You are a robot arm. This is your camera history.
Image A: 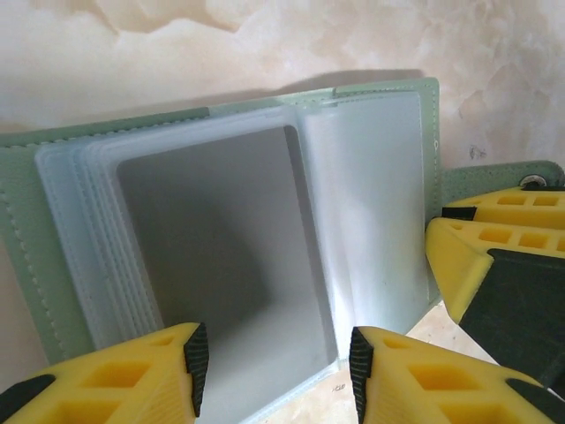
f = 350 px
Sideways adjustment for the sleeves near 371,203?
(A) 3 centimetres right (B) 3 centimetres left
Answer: (A) 3 centimetres right
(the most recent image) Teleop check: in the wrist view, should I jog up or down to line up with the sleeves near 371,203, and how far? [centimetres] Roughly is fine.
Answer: 2 centimetres up.
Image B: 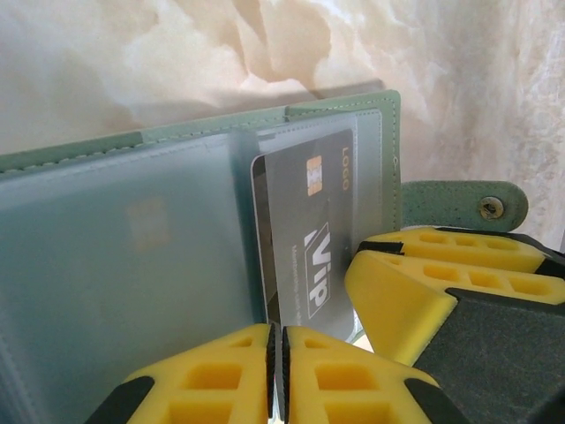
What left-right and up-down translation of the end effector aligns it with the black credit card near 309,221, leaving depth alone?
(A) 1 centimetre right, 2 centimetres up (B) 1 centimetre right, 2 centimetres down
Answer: (A) 1 centimetre right, 2 centimetres up
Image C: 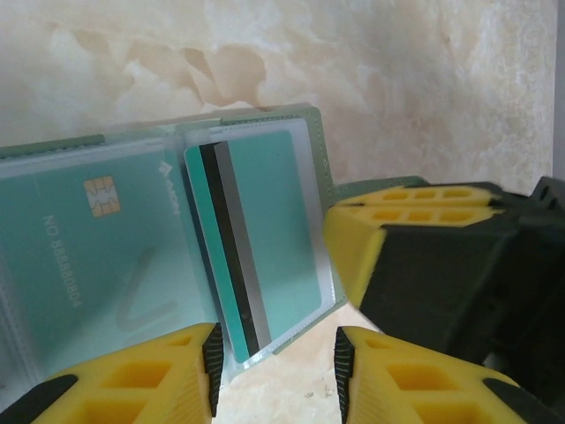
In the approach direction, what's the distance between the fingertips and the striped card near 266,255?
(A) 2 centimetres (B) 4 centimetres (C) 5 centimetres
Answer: (C) 5 centimetres
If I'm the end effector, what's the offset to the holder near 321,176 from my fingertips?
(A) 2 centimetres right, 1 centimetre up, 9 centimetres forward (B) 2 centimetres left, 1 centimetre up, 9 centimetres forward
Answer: (A) 2 centimetres right, 1 centimetre up, 9 centimetres forward
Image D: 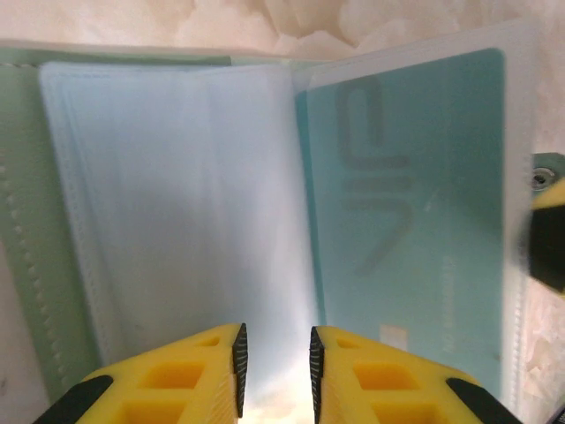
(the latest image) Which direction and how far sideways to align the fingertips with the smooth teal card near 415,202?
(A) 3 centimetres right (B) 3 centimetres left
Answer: (A) 3 centimetres right
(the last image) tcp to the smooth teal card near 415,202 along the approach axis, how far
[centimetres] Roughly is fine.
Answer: 1 centimetre.
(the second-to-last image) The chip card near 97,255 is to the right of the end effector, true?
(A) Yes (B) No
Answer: (B) No
